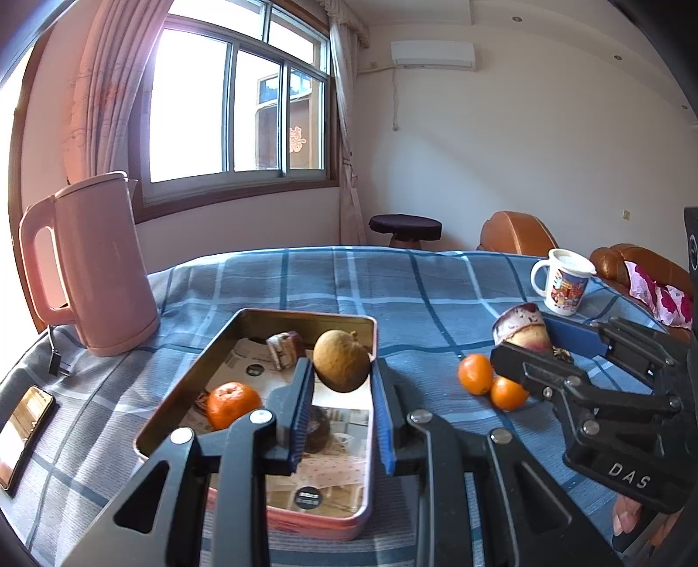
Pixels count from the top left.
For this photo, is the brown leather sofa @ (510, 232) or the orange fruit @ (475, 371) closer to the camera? The orange fruit.
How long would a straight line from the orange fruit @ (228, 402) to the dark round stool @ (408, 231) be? 200.9 cm.
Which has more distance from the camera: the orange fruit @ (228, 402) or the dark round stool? The dark round stool.
